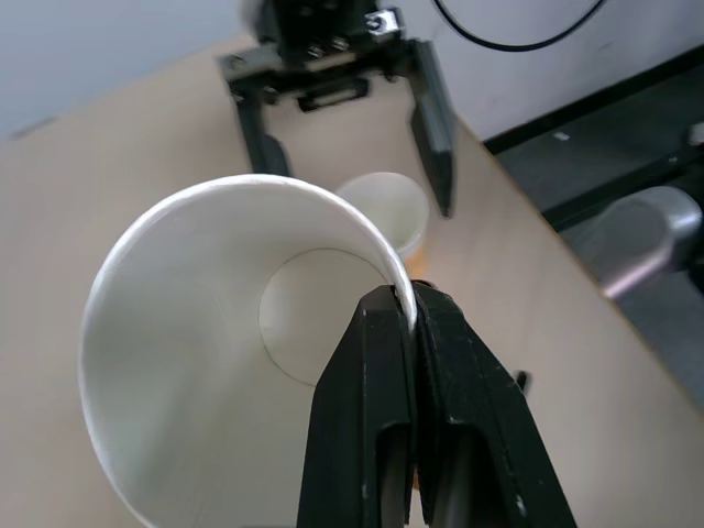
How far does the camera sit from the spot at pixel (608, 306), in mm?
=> 314 millimetres
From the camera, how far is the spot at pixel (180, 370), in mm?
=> 113 millimetres
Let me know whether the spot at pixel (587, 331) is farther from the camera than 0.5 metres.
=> no
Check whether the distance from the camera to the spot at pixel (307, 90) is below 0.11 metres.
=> no
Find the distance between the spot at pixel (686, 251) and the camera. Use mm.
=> 431 millimetres
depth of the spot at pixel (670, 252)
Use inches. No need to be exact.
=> 17 inches
